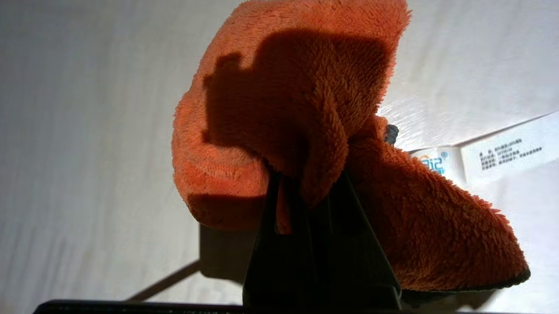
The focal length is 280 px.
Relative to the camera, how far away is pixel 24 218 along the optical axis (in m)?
0.155

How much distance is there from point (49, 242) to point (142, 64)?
0.376 ft

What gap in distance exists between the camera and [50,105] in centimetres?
15.3

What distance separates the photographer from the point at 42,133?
0.149 m

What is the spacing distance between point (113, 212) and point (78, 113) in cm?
5.6

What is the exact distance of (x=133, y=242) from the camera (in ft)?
0.501

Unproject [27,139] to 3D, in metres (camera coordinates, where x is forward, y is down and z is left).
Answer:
(0.149, -0.012, 0.135)

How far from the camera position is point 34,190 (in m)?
0.152

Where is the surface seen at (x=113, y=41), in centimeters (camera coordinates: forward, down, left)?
(17.6, -7.5, 10.5)

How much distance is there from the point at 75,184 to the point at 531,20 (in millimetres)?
267

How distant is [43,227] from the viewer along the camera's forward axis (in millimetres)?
154

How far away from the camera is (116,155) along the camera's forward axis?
148 mm

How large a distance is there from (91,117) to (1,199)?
0.070 meters

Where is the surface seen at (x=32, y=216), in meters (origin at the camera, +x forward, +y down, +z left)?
(0.154, 0.030, 0.136)

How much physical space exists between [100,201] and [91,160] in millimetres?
22

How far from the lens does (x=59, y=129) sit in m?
0.148

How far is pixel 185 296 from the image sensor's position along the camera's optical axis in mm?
162

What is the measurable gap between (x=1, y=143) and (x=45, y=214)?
45mm
